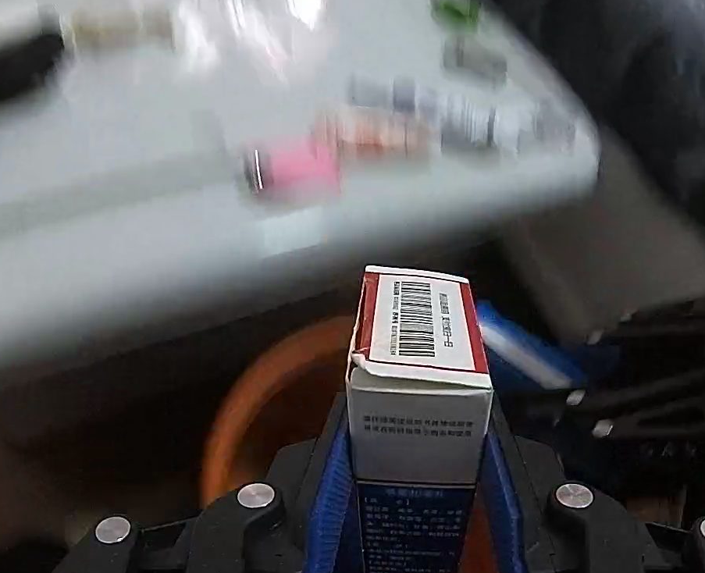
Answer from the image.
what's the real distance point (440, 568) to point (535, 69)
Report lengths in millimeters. They're about 440 mm apart.
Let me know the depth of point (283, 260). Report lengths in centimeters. 22.9 cm or so.
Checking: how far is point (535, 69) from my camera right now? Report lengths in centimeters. Its depth is about 41.1 cm.
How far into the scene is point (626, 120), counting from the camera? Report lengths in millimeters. About 409 mm from the camera.
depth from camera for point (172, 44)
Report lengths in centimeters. The depth is 29.0 cm.
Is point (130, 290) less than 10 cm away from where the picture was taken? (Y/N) N
